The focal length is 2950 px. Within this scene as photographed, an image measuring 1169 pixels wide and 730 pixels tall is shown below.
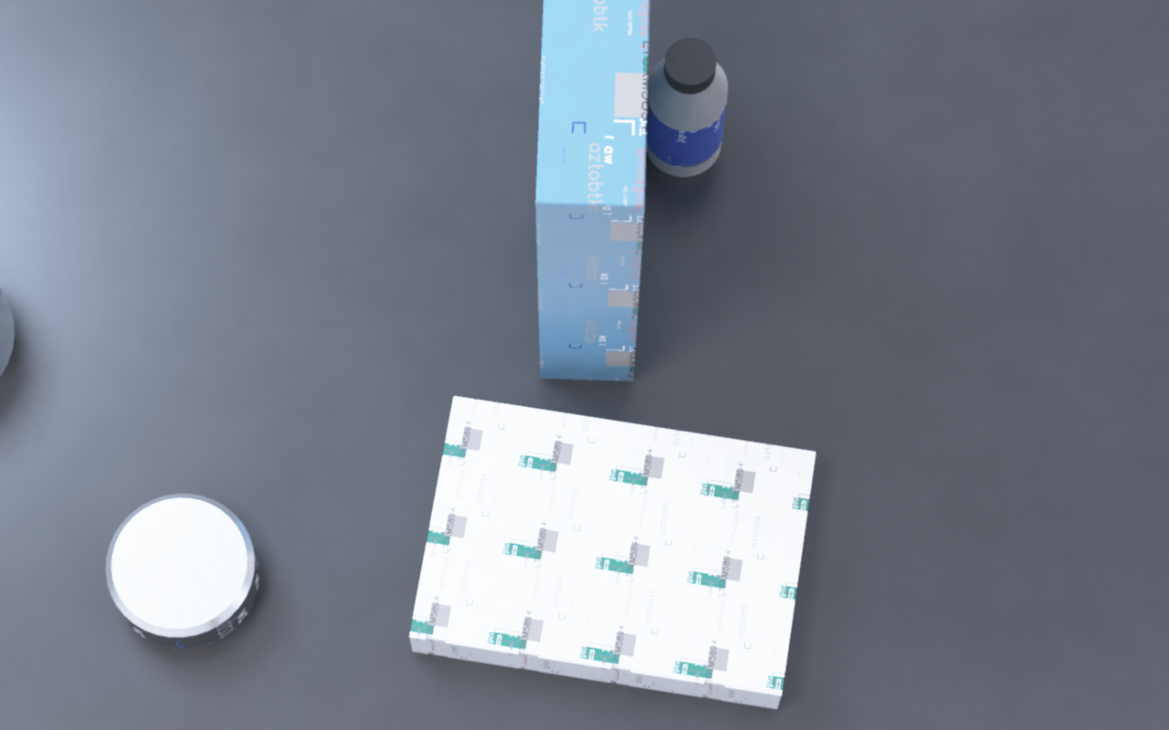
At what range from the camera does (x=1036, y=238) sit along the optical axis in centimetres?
178.5

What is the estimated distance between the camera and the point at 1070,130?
5.933ft

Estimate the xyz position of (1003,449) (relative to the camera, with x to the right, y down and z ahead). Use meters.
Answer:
(0.247, 0.050, 1.740)

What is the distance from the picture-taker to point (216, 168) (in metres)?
1.797

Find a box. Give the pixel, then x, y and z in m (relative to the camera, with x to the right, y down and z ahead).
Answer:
[591,185], at (0.003, -0.091, 1.498)

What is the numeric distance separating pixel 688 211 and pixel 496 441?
7.81 inches

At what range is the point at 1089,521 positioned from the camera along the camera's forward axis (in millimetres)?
1726

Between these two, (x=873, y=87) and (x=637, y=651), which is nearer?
(x=637, y=651)

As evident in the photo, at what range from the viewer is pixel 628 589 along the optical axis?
167.4 centimetres

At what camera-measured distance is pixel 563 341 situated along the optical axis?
1690 mm

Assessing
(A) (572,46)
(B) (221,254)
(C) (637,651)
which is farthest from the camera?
(B) (221,254)

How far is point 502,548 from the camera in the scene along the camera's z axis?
1681mm

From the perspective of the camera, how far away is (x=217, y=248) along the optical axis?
1780 millimetres

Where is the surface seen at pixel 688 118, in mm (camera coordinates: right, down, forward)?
(60, -144, 1718)

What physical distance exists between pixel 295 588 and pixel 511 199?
0.274 m

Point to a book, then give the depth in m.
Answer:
(614, 552), 1.681 m

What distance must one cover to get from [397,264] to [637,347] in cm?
15.3

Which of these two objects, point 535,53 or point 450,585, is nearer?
point 450,585

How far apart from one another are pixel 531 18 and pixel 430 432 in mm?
277
